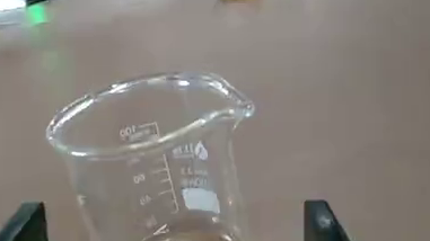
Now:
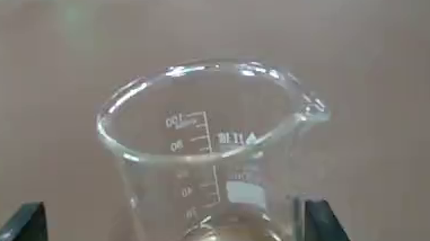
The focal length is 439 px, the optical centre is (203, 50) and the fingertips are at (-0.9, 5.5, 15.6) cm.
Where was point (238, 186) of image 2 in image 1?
[194, 193]
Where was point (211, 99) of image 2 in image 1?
[159, 111]
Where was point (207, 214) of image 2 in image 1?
[165, 221]
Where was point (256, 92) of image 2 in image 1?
[195, 100]
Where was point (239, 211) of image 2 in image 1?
[196, 217]
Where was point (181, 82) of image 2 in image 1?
[126, 98]
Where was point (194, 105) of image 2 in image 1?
[144, 118]
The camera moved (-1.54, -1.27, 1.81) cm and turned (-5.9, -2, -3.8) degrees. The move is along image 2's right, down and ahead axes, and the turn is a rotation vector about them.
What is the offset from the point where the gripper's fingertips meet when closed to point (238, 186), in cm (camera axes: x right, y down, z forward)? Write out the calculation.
Match in image 1: (194, 193)
Lens distortion: small
With the camera's turn undone = (194, 193) rotated by (5.9, 2, 3.8) degrees = (202, 144)
Disparity in y = 144 - 186 = -42 px
Pixels from centre = 144 - 50 = 94 px
Depth = (focal length * move down - pixels from centre * move ahead) / disparity = (439 * (-1.27) - 94 * 1.81) / (-42) = (-557.53 - 170.14) / (-42) = -727.67 / (-42) = 17.3 cm
Right of the camera = (x - centre x) * depth / focal length = (238 - 203) * 17.3 / 439 = 1.4 cm
Down from the camera = (y - centre y) * depth / focal length = (186 - 50) * 17.3 / 439 = 5.4 cm
From the fingertips = (right, down, depth) - fingertips = (1.4, 5.4, 17.3) - (-0.9, 5.5, 15.6) = (2.3, -0.1, 1.7) cm
Between the fingers? no
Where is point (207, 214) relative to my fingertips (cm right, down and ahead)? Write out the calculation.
Match in image 1: (165, 221)
Lens distortion: small
With the camera's turn undone = (165, 221) rotated by (5.9, 2, 3.8) degrees = (172, 168)
Disparity in y = 168 - 214 = -46 px
Pixels from centre = 168 - 50 = 118 px
Depth = (focal length * move down - pixels from centre * move ahead) / disparity = (439 * (-1.27) - 118 * 1.81) / (-46) = (-557.53 - 213.58) / (-46) = -771.11 / (-46) = 16.8 cm
Right of the camera = (x - centre x) * depth / focal length = (207 - 203) * 16.8 / 439 = 0.2 cm
Down from the camera = (y - centre y) * depth / focal length = (214 - 50) * 16.8 / 439 = 6.3 cm
From the fingertips = (right, down, depth) - fingertips = (0.2, 6.3, 16.8) - (-0.9, 5.5, 15.6) = (1.1, 0.8, 1.2) cm
Between the fingers? maybe
